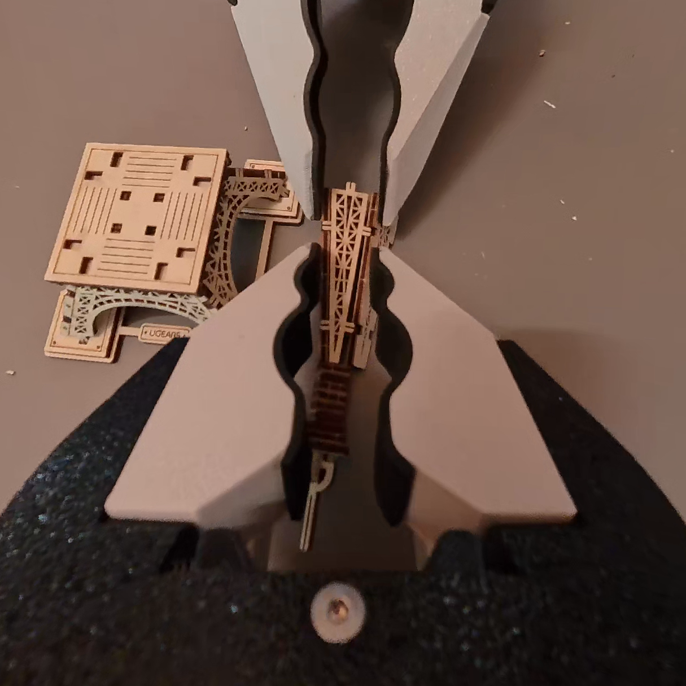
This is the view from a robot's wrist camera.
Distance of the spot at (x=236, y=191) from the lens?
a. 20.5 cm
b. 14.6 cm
b
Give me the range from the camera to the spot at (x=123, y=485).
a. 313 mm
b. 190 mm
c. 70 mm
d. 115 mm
c
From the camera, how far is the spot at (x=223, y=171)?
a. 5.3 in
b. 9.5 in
a
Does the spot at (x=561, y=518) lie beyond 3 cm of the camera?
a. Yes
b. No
a
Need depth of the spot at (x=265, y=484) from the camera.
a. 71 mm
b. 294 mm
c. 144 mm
a
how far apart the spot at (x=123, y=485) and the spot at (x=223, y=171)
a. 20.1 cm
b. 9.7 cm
b
